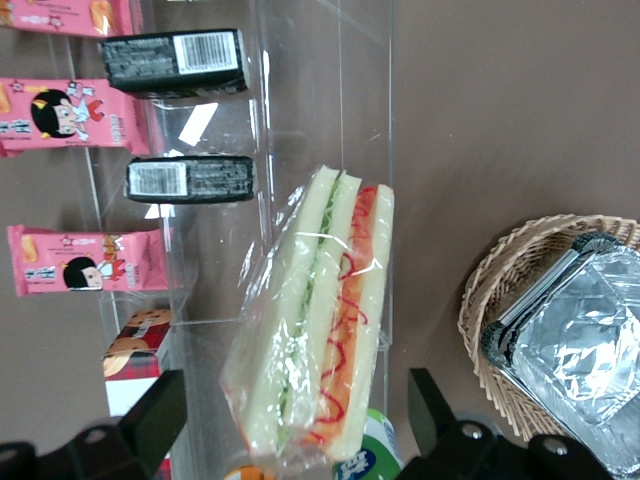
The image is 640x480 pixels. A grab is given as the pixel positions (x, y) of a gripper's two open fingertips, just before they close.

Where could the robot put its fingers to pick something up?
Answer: [[109, 327], [161, 373]]

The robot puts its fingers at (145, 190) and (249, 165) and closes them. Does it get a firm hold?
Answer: No

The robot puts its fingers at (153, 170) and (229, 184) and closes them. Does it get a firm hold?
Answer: No

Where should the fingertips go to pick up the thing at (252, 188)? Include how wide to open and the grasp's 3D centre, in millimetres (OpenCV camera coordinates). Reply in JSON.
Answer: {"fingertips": [[198, 138], [202, 215]], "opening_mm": 51, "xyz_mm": [-82, -42, 255]}

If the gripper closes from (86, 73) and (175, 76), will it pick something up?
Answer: No

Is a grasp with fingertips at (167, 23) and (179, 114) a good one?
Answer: Yes

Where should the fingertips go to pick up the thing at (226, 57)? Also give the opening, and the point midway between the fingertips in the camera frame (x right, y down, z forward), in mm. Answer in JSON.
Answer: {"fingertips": [[179, 23], [192, 113]], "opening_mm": 53, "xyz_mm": [-86, -107, 239]}

